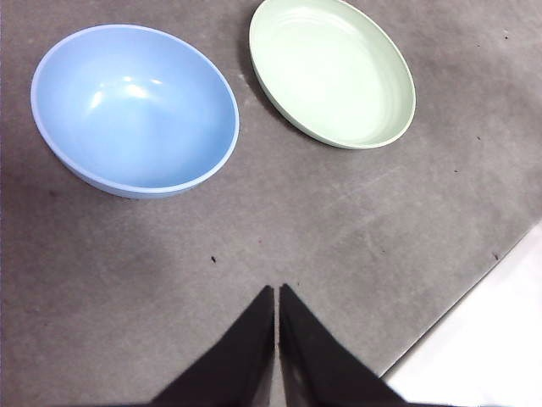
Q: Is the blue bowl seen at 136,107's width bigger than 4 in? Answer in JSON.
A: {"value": true}
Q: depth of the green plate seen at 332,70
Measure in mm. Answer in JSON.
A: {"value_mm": 436}
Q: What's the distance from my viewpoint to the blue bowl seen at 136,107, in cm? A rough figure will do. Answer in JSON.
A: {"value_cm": 31}
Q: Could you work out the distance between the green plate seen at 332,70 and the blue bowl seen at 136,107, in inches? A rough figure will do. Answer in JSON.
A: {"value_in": 9}
